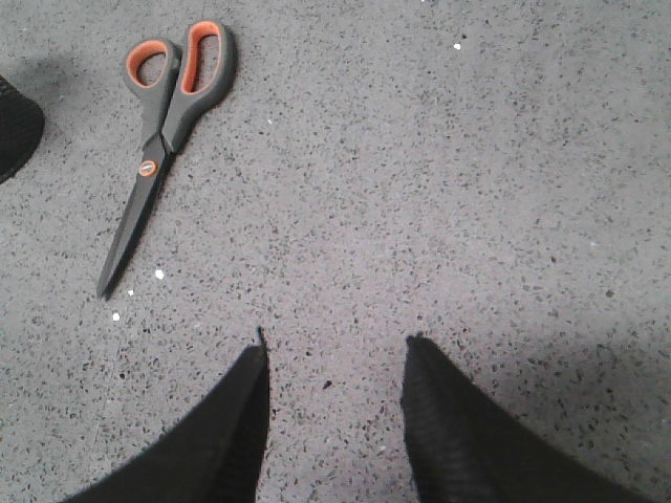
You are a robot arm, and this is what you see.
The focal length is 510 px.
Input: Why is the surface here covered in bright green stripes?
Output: It isn't striped; the surface is grey with dark speckles.
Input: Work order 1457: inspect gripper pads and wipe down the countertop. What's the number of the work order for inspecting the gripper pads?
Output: 1457
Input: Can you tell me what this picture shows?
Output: A pair of scissors lies on a speckled grey surface, with two dark gripper fingers reaching in from the bottom and part of a black object at the left edge.
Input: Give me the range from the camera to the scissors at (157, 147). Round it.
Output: approximately 12 inches
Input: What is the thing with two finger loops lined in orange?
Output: A pair of scissors
